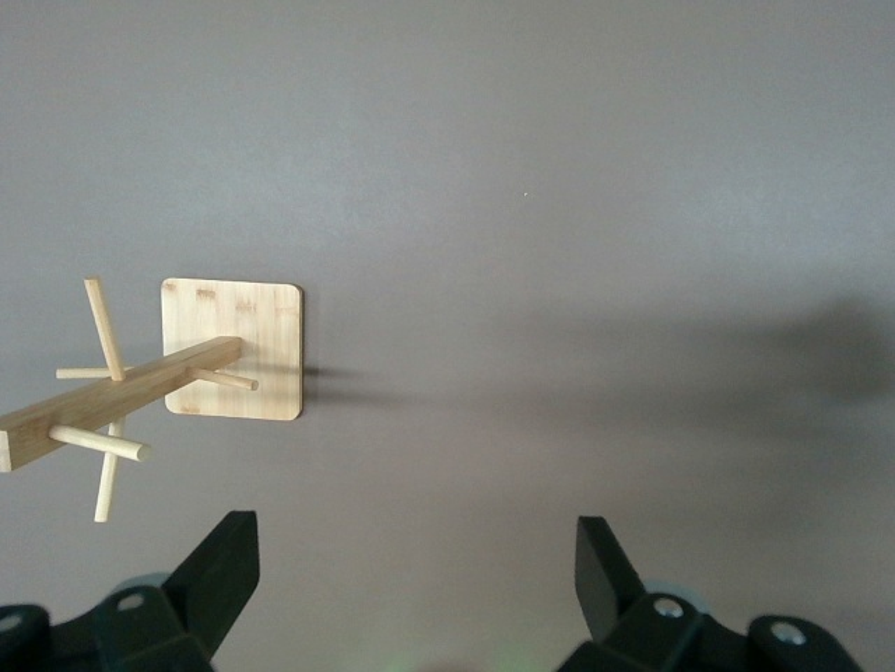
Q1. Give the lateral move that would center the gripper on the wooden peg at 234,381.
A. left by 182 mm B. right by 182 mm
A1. A

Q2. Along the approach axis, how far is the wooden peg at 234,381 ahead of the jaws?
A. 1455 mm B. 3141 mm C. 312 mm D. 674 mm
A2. C

